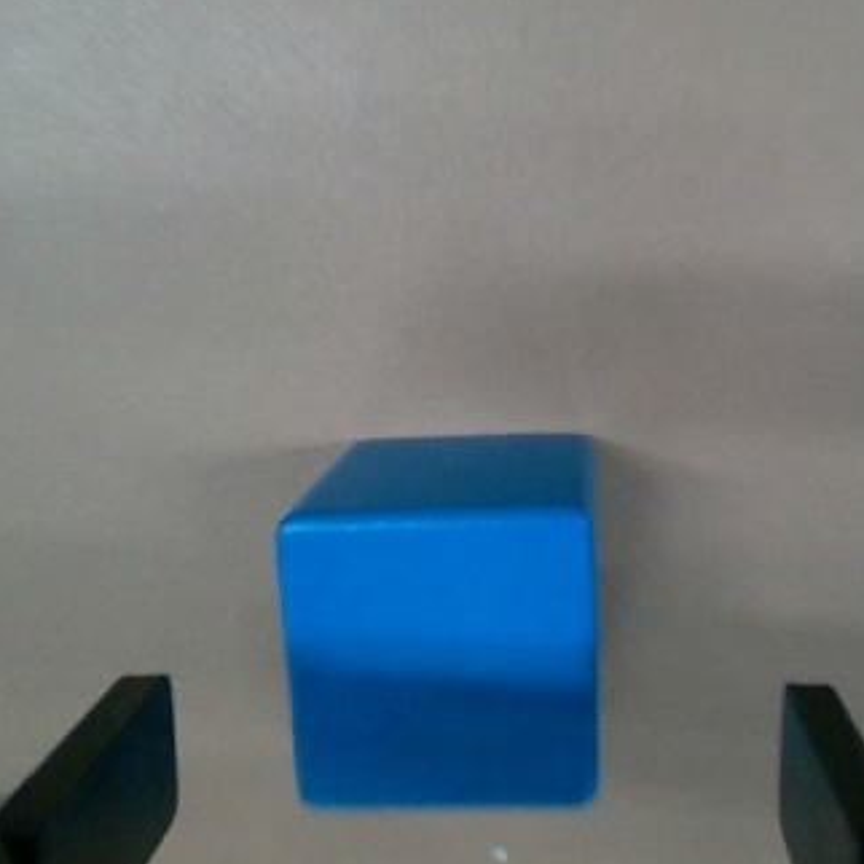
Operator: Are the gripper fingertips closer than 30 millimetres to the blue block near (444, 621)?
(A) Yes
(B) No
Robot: (A) Yes
